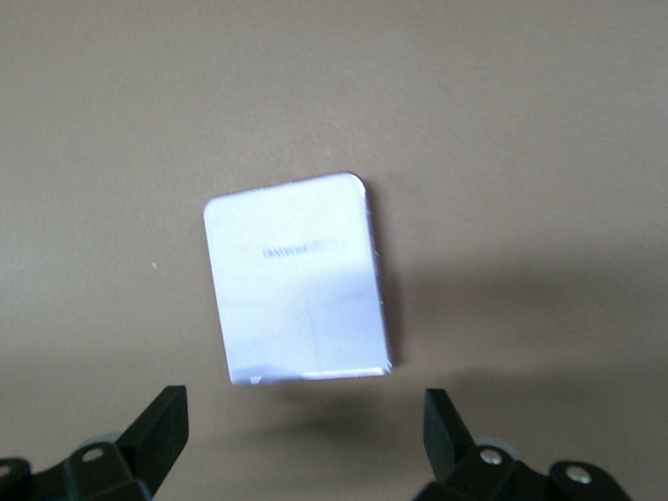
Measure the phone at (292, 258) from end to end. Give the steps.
Physical span ≈ 8.5 cm
Edges: (281, 184), (311, 379)
Span in the image = √((311 - 281)² + (379 - 184)²) = 197 px
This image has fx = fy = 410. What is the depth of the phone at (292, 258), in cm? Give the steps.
Depth = focal length × physical span / span in the image = 410 × 8.5 / 197 = 17.7 cm
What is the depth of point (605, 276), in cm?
16.8
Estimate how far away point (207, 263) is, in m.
0.199
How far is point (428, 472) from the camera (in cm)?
18.3
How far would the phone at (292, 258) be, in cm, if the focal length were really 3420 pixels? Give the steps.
Depth = focal length × physical span / span in the image = 3420 × 8.5 / 197 = 147.6 cm
